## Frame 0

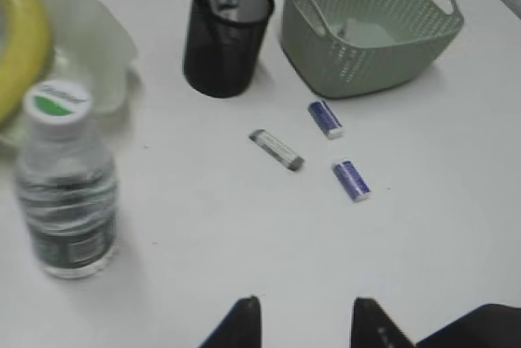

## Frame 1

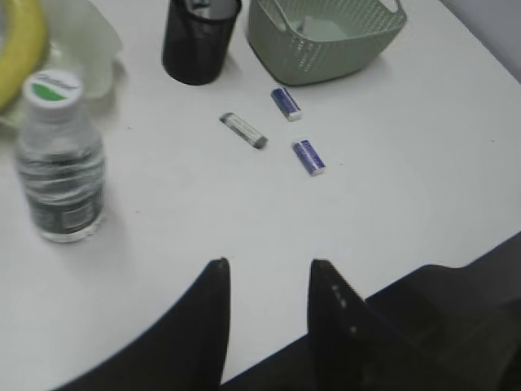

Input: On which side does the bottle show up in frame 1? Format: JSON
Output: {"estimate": "left"}
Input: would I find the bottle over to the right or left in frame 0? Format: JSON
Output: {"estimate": "left"}
